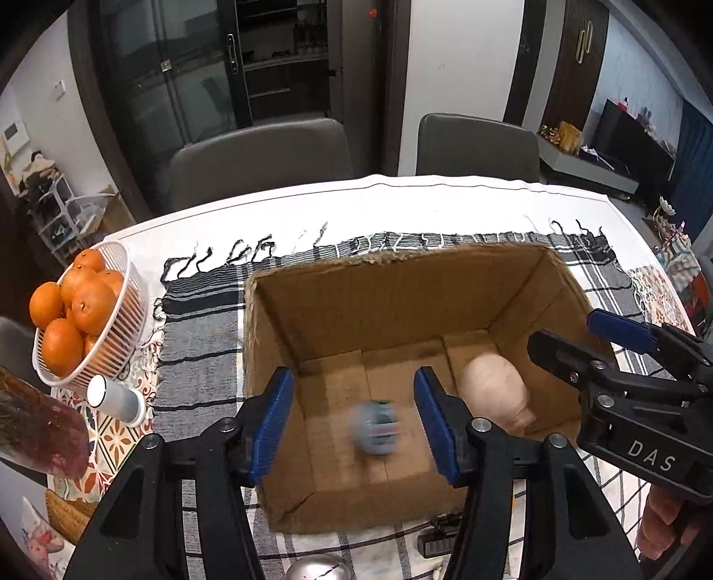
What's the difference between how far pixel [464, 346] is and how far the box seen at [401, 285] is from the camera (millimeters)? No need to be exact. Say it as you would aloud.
Eighty-four millimetres.
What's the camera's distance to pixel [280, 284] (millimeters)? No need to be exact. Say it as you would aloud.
One hundred sixty-nine millimetres.
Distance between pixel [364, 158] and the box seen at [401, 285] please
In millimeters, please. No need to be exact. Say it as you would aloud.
One thousand five hundred forty millimetres.
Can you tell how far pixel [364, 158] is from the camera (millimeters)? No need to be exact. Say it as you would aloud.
One thousand four hundred seventy-eight millimetres.
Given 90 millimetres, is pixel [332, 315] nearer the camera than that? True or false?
False.
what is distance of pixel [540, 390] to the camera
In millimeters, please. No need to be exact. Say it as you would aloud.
Two hundred eight millimetres.
